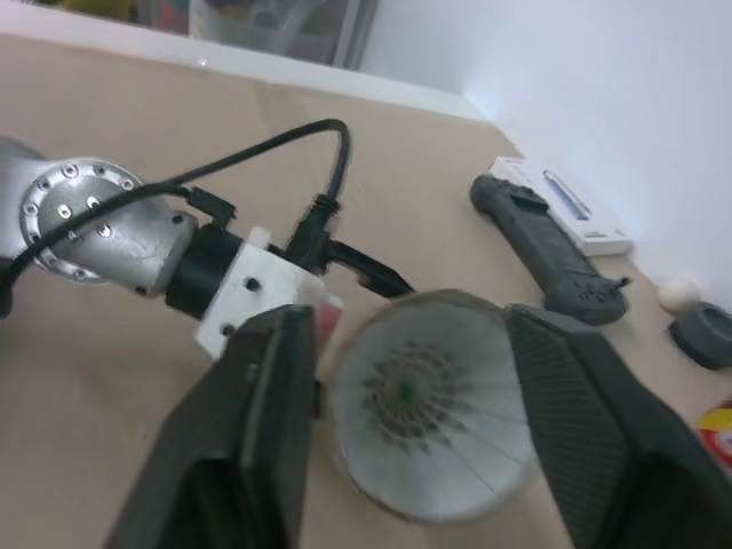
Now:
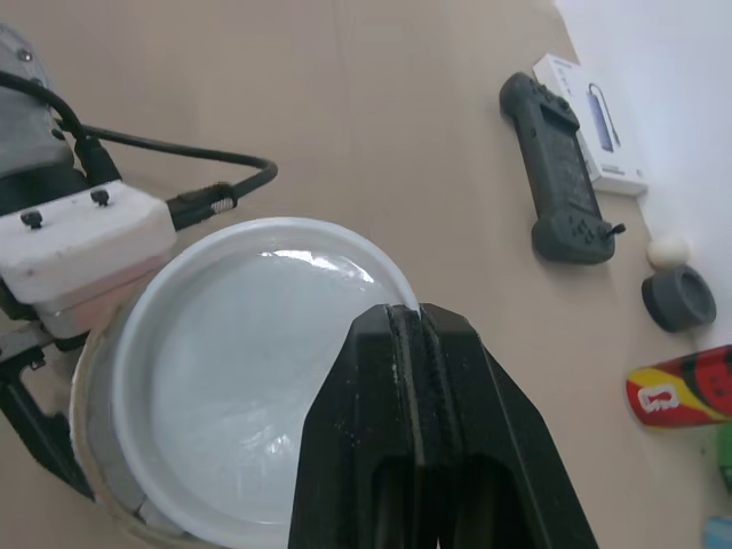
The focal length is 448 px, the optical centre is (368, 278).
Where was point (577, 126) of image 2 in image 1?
[546, 206]
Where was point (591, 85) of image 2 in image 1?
[545, 172]
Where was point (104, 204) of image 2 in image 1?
moved
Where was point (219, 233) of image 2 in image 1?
moved
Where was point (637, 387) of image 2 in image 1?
[712, 433]
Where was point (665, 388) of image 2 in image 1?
out of view
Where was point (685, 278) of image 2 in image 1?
[709, 314]
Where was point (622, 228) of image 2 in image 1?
[626, 280]
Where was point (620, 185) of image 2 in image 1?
[606, 246]
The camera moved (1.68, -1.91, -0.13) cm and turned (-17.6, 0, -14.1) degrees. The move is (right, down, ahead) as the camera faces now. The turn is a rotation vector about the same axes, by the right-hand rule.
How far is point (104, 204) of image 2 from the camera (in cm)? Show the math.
Match in image 1: it moved, so can't triangulate
Depth ≈ 14.4 cm
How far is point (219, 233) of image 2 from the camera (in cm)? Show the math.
Match in image 1: it moved, so can't triangulate
Depth ≈ 10.3 cm
